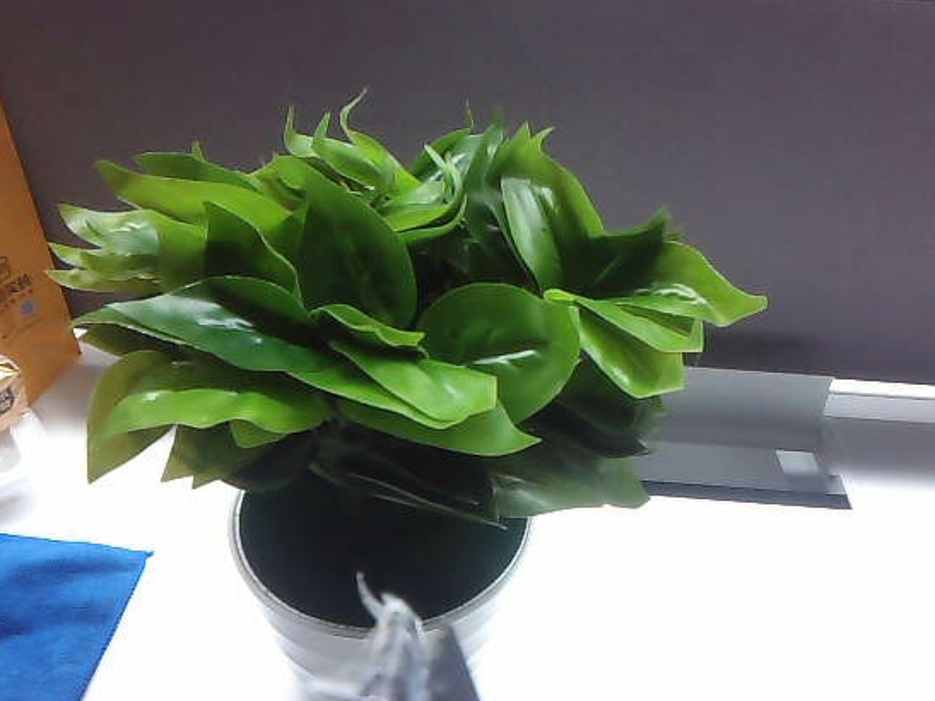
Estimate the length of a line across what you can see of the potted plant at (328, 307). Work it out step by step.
Real size ≈ 21.7 cm
Endpoints: (137, 158), (579, 505)
Size in pixels = √((579 − 137)² + (505 − 158)²) = 562 px
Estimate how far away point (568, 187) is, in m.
0.32
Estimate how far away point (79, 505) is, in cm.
57.5
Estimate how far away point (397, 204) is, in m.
0.31
